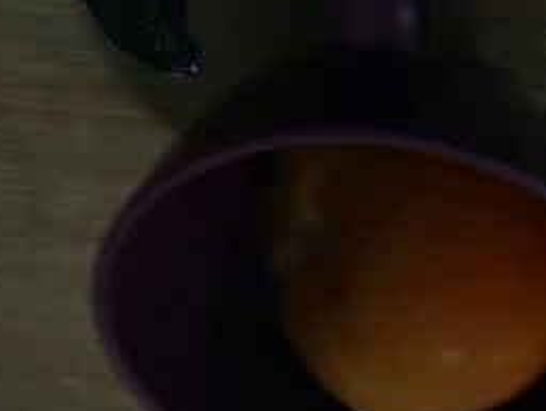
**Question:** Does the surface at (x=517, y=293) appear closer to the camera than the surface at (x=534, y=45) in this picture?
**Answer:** Yes

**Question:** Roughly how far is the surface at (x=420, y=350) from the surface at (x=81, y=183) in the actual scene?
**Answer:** I get 106 mm.

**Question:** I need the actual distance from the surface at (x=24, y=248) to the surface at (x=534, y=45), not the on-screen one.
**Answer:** Looks like 134 mm.

